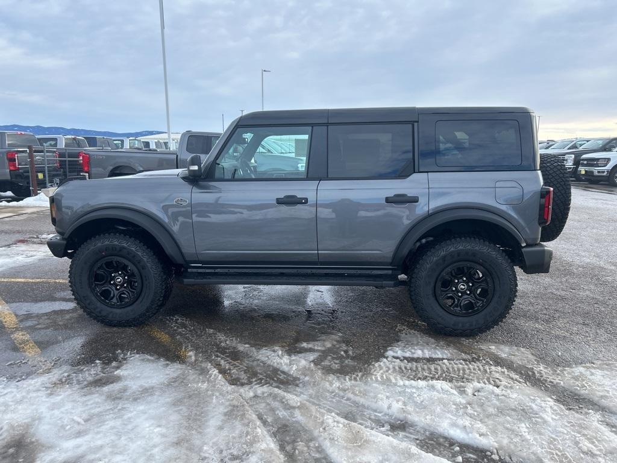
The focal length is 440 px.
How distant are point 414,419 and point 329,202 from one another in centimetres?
180

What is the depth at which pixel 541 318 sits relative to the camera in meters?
4.25

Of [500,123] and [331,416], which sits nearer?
[331,416]

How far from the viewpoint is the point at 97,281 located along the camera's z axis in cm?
400

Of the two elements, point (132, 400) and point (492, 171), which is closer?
point (132, 400)

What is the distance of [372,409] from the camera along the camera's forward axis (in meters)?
2.75

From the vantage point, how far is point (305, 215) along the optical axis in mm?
3730

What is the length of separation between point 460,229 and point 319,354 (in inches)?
64.7

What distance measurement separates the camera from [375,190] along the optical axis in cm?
368

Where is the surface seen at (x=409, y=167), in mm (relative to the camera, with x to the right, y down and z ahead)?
(857, -540, 3727)

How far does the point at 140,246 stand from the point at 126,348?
890 mm

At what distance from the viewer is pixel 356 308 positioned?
4.54 metres

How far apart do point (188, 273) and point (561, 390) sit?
3072 mm

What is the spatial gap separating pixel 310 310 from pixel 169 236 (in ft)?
5.15

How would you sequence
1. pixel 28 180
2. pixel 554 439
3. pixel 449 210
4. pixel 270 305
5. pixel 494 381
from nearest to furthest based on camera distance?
1. pixel 554 439
2. pixel 494 381
3. pixel 449 210
4. pixel 270 305
5. pixel 28 180

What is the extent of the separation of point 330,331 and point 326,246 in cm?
78

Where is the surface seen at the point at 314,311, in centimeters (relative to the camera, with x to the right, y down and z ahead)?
(6, 81, 443)

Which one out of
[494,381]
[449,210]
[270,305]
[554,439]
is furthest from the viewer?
[270,305]

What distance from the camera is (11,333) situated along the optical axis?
151 inches

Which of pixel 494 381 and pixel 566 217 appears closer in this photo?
pixel 494 381

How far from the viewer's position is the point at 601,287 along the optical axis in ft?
16.9

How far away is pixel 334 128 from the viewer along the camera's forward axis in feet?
12.5

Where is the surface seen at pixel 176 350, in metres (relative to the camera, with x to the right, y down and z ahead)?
(-1.07, 0.96, 3.54)
